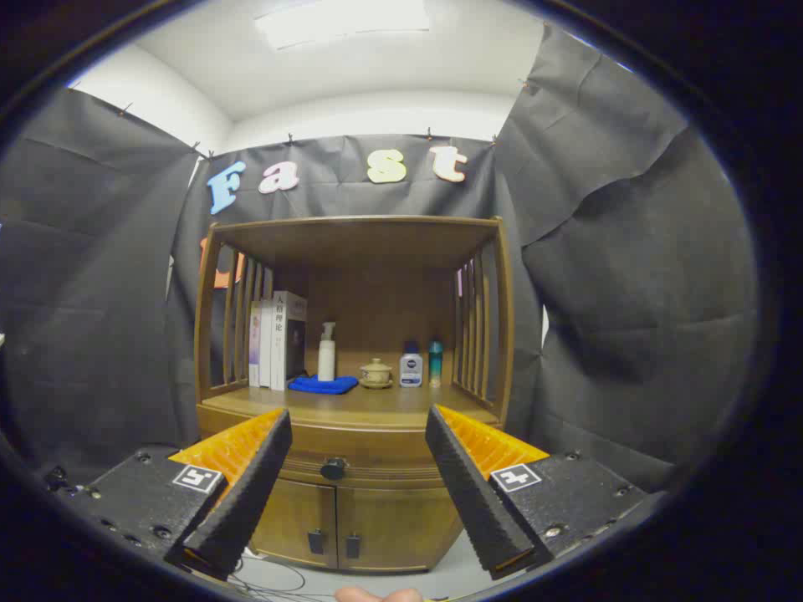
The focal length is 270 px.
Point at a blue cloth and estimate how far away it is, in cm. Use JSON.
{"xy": [305, 383], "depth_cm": 60.7}
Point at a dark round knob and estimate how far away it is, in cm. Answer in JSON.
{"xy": [335, 465], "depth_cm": 33.1}
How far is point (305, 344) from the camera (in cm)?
75.2
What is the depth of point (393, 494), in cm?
33.4
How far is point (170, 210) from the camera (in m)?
1.046
